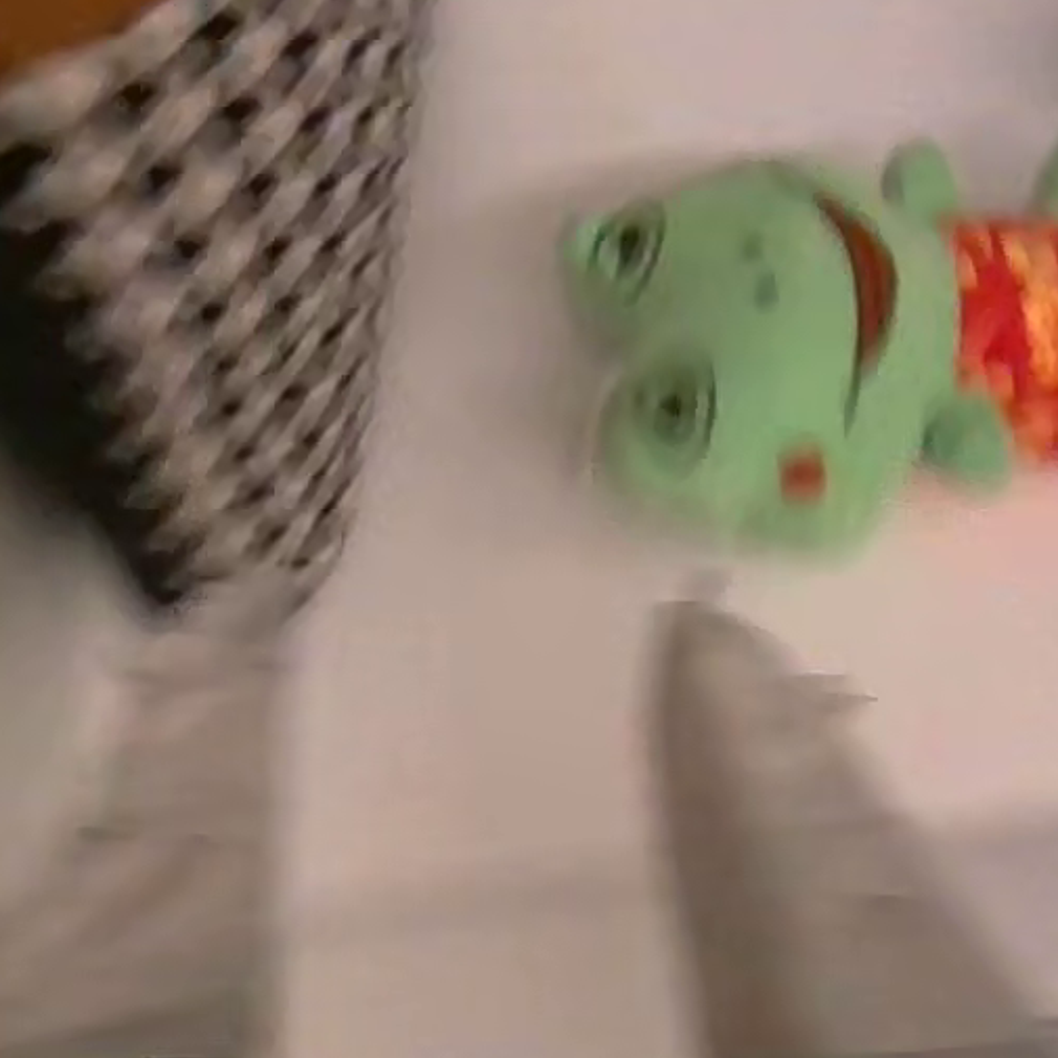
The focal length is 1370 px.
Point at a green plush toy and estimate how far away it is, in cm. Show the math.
Location: (868, 332)
Edges: (849, 176), (961, 483)
Size in the image = √((961 − 849)² + (483 − 176)²) = 327 px
Real size ≈ 8.9 cm
Distance from the camera = focal length × real size / size in the image = 1370 × 8.9 / 327 = 37.3 cm
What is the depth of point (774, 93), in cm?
48.1
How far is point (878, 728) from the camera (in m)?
0.380
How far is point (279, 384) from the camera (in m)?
0.326
